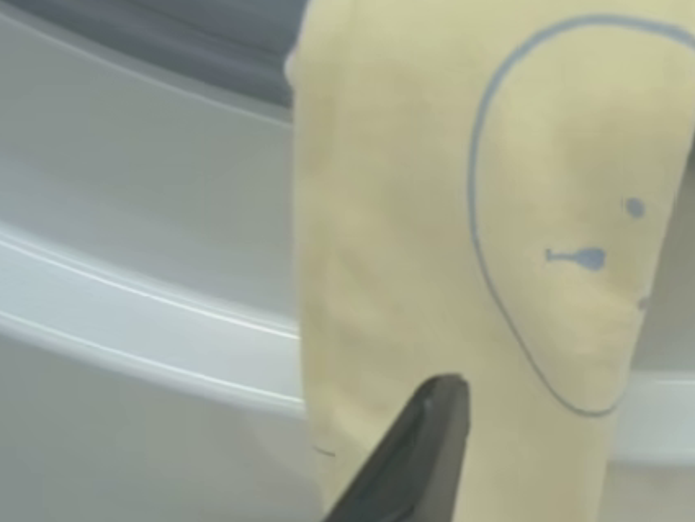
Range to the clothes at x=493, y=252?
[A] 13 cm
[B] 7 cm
A
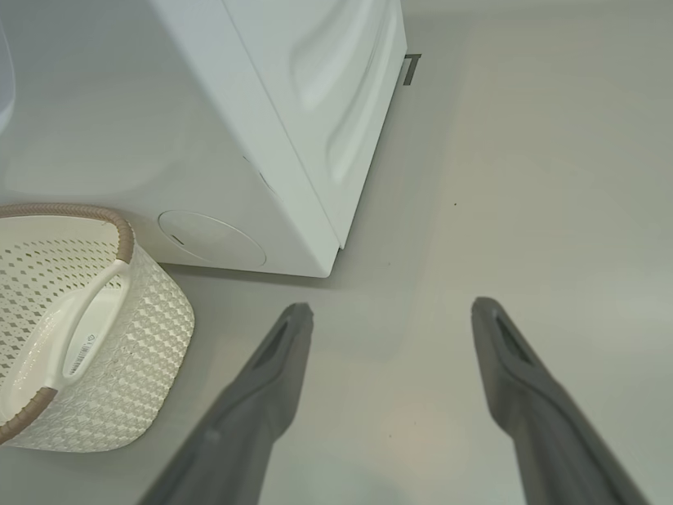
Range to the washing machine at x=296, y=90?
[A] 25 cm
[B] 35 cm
B
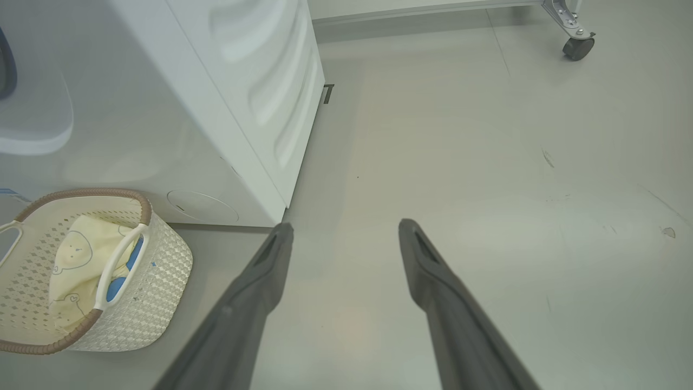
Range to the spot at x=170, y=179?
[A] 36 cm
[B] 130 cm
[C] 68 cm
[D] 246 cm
A
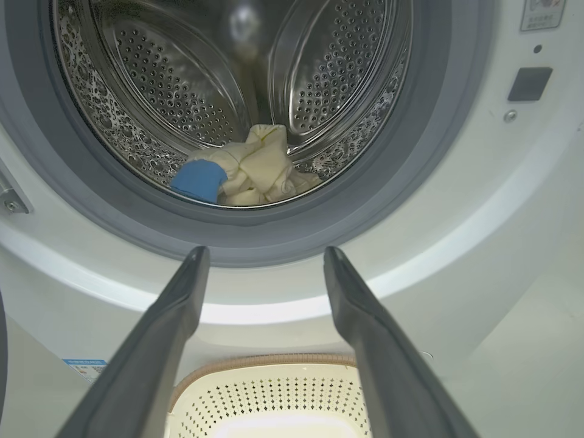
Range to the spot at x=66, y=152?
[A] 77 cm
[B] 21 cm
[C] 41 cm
B
